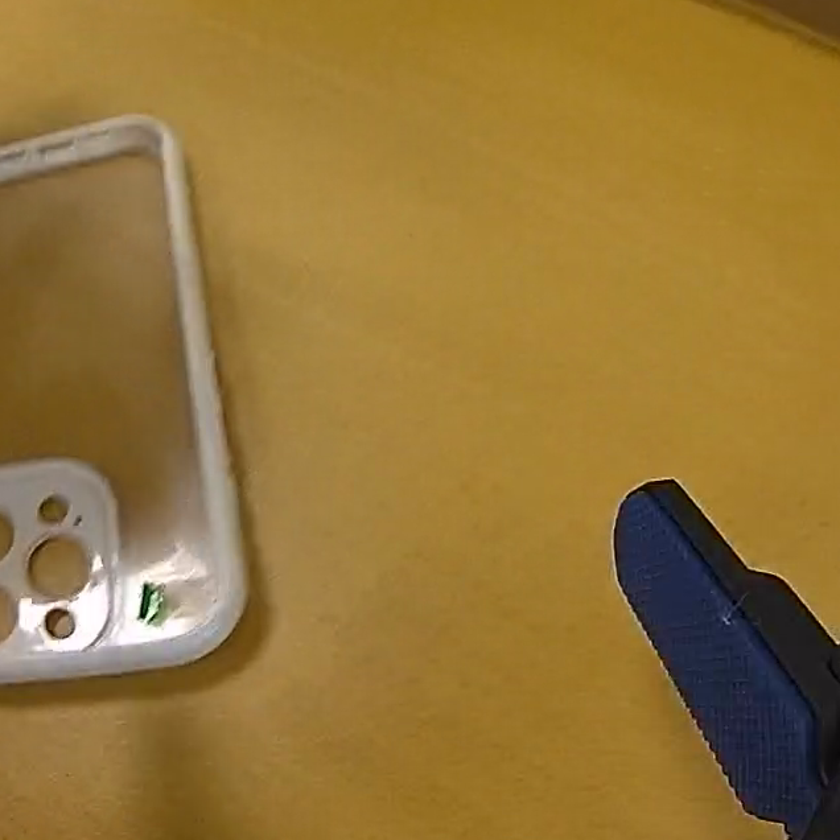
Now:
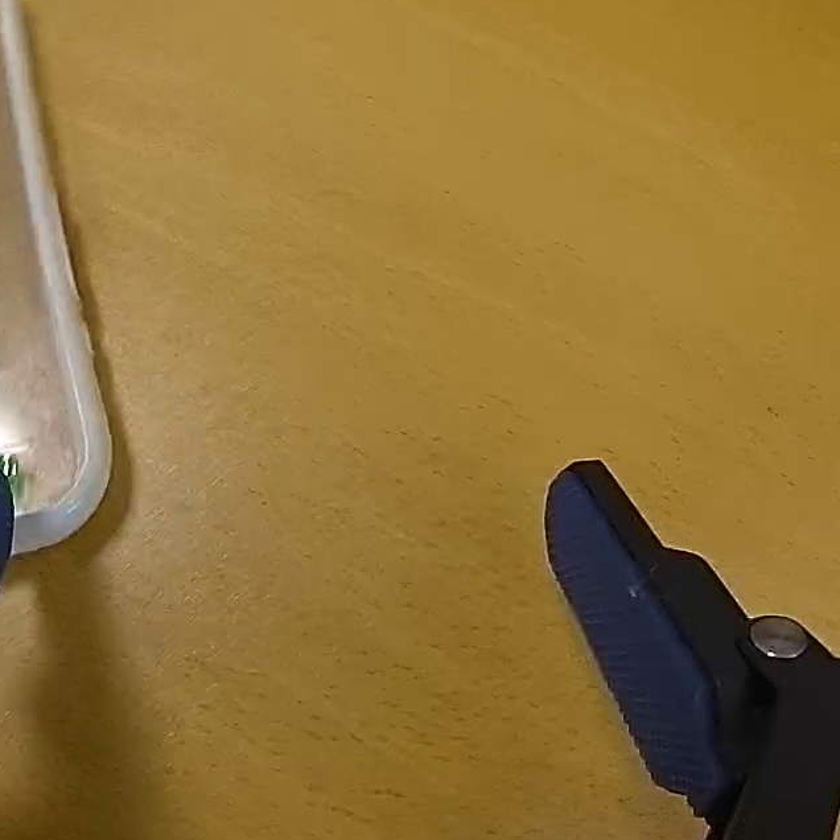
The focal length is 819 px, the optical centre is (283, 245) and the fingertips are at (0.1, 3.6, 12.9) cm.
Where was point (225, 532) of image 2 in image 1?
[343, 651]
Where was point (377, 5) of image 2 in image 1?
[475, 152]
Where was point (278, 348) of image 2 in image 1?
[393, 487]
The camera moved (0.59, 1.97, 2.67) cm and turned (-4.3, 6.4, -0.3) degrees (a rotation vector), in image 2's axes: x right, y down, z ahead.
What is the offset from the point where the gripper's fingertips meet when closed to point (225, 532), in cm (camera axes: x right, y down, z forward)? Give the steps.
Same point in image 1: (343, 651)
Lens distortion: too large to triangulate
Depth ≈ 12.9 cm
Right of the camera ≈ -1.0 cm
Down from the camera ≈ 4.7 cm
Offset = (right, down, depth) - fingertips = (-1.0, 4.7, 12.9) - (0.1, 3.6, 12.9) = (-1.1, 1.1, 0.0) cm
Between the fingers? maybe
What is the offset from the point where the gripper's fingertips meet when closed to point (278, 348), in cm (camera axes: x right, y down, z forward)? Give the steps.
Same point in image 1: (393, 487)
Lens distortion: too large to triangulate
Depth ≈ 14.7 cm
Right of the camera = (x - centre x) · depth / focal length = (278 - 283) · 14.7 / 819 = -0.1 cm
Down from the camera = (y - centre y) · depth / focal length = (348 - 245) · 14.7 / 819 = 1.8 cm
Offset = (right, down, depth) - fingertips = (-0.1, 1.8, 14.7) - (0.1, 3.6, 12.9) = (-0.2, -1.8, 1.8) cm
Between the fingers? no
